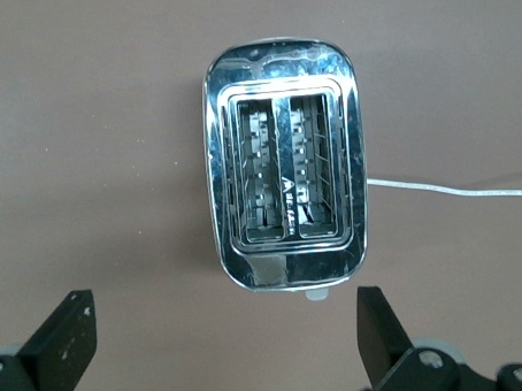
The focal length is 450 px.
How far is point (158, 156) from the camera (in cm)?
61.6
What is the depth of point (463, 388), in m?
0.099
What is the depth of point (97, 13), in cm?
61.0
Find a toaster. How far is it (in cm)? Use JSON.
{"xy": [286, 166], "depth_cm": 43.5}
